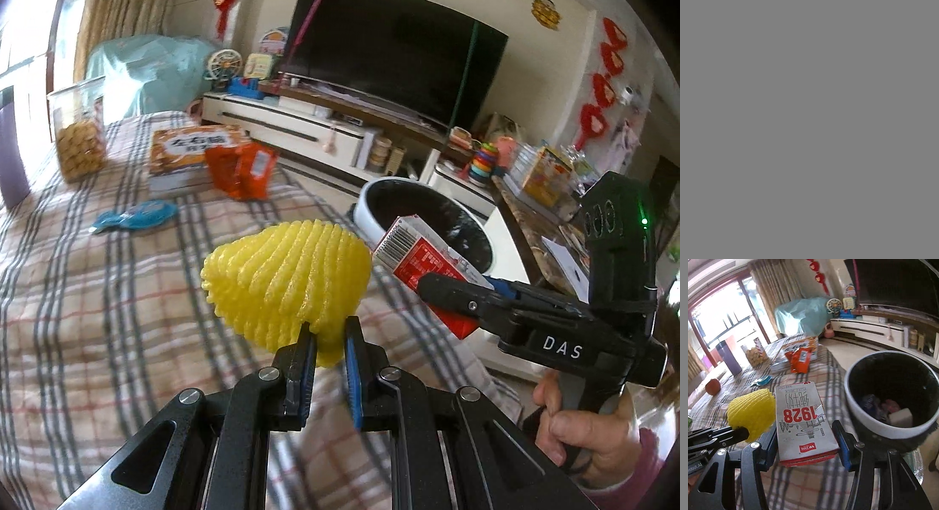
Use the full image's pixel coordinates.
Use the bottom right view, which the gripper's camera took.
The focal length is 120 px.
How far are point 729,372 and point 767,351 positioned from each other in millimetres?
281

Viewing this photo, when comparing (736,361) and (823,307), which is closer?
(736,361)

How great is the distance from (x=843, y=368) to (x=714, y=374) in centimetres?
177.0

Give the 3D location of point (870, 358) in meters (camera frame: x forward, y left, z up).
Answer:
(0.248, -0.132, 0.061)

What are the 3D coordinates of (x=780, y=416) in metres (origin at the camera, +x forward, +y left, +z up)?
(0.103, 0.029, -0.029)

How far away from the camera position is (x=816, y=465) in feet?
0.428

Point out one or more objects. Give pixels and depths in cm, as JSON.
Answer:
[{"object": "bin", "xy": [877, 429], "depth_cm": 13.7}, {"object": "table", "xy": [823, 367], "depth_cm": 29.2}]

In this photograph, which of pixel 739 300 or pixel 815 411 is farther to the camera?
pixel 739 300

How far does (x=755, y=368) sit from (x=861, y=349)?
1.232m

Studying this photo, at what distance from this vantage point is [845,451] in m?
0.074

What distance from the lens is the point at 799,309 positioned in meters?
1.717

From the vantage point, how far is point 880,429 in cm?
13.3

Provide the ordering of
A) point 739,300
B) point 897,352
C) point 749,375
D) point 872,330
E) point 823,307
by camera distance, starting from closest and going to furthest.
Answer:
point 897,352 < point 749,375 < point 872,330 < point 823,307 < point 739,300

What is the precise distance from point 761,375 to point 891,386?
41.8 centimetres

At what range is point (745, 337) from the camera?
0.418 m

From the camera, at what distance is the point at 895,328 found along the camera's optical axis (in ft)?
2.922

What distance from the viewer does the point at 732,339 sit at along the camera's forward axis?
9.407 feet

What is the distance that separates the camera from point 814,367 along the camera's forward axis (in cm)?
30.6
